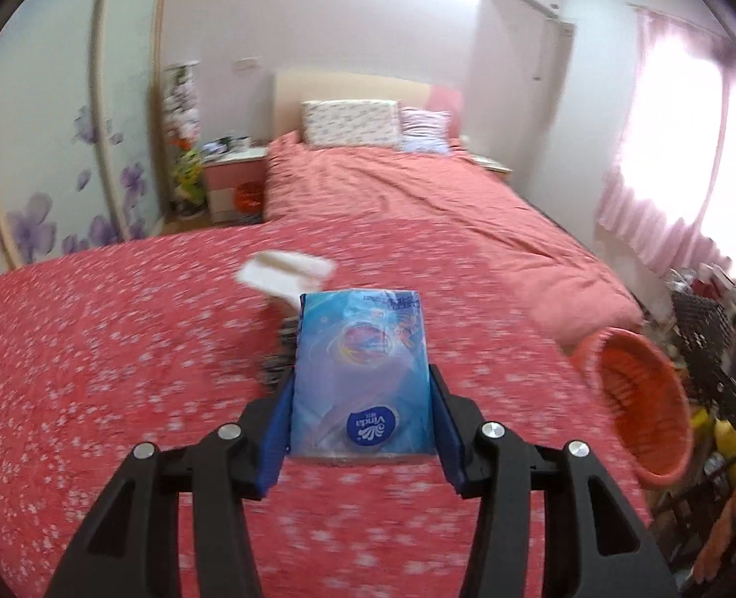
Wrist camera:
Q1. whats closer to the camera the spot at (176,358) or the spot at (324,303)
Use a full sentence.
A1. The spot at (176,358) and the spot at (324,303) differ in depth, and the closer of them is the spot at (324,303).

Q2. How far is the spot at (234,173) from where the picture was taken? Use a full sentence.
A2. The photo places the spot at (234,173) at a depth of 1.591 m.

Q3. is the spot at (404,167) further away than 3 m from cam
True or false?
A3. False.

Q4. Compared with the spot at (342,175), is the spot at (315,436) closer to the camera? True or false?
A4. True.

